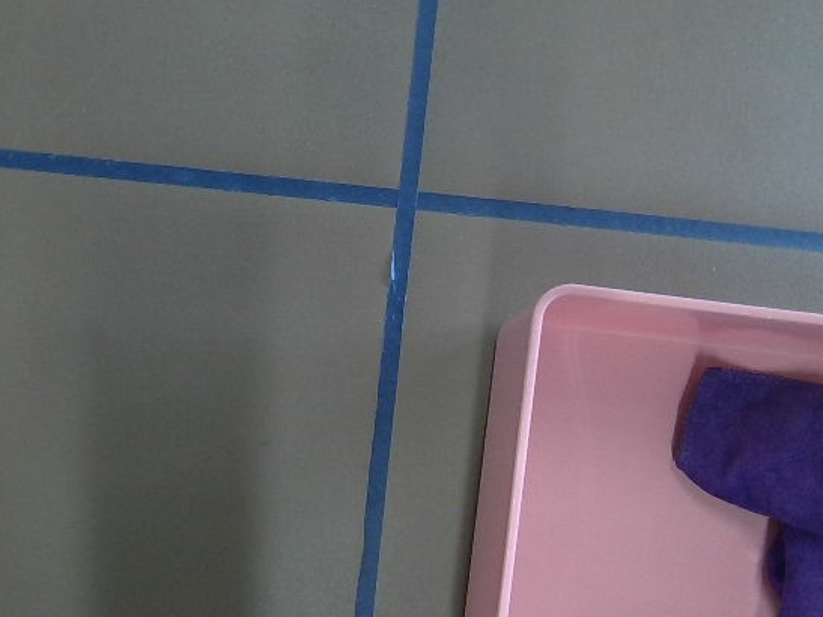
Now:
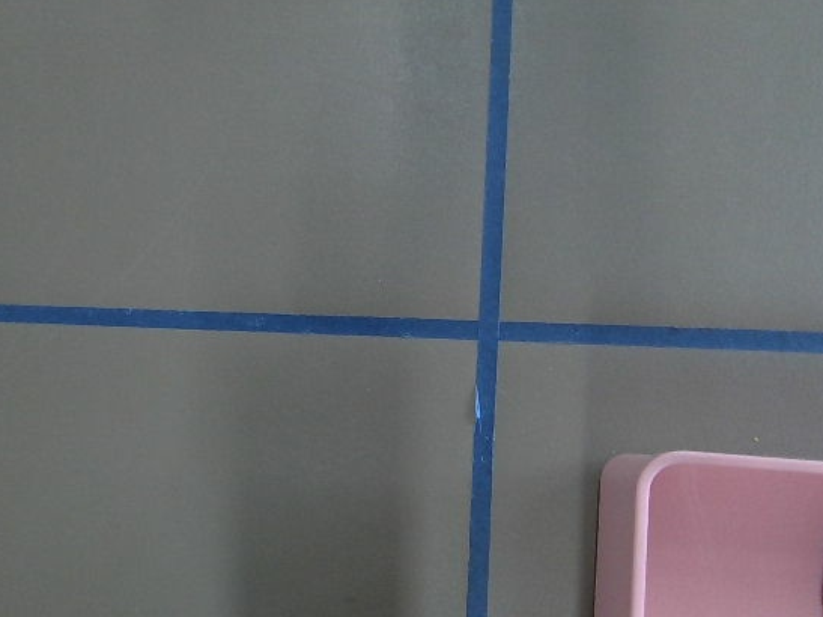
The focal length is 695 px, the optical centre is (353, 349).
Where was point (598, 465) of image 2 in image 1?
[496, 327]
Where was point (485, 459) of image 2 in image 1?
[396, 318]
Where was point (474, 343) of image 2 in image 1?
[393, 211]
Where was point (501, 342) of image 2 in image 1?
[418, 211]
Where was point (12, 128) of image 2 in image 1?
out of view
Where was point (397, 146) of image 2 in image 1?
[332, 14]
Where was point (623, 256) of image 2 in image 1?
[532, 139]
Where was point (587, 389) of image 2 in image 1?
[491, 258]
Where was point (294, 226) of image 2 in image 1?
[226, 83]
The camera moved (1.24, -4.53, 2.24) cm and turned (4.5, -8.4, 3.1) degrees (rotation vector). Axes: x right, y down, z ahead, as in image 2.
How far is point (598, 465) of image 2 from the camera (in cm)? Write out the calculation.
In image 1: (496, 327)
Lens distortion: small
Corrected for the turn = (496, 327) rotated by (-4.5, 8.4, -3.1) degrees = (606, 371)
Disparity in y = 371 - 465 = -94 px
Pixels from centre = 371 - 349 = 22 px
Depth = (focal length · move down - pixels from centre · move ahead) / disparity = (695 · (-4.53) - 22 · 2.24) / (-94) = (-3148.35 - 49.28) / (-94) = -3197.63 / (-94) = 34.0 cm
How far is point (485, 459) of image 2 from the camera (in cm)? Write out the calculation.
In image 1: (396, 318)
Lens distortion: small
Corrected for the turn = (396, 318) rotated by (-4.5, 8.4, -3.1) degrees = (500, 367)
Disparity in y = 367 - 459 = -92 px
Pixels from centre = 367 - 349 = 18 px
Depth = (focal length · move down - pixels from centre · move ahead) / disparity = (695 · (-4.53) - 18 · 2.24) / (-92) = (-3148.35 - 40.32) / (-92) = -3188.67 / (-92) = 34.7 cm
